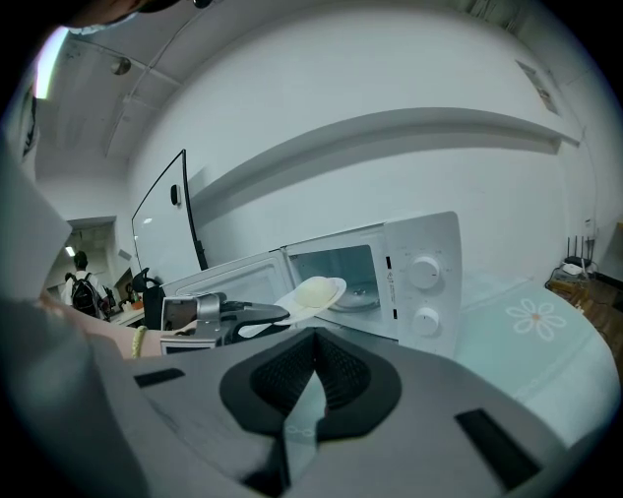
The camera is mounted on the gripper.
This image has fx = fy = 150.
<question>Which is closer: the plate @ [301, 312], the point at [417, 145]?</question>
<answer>plate @ [301, 312]</answer>
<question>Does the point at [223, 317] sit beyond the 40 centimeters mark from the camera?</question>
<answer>No.</answer>
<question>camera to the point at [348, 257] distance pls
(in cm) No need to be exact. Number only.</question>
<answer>62</answer>
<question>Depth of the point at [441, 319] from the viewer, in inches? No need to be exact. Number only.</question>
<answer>6</answer>
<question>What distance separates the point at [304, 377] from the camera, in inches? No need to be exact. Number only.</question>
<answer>3</answer>
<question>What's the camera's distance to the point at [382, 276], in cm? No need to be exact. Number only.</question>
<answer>25</answer>
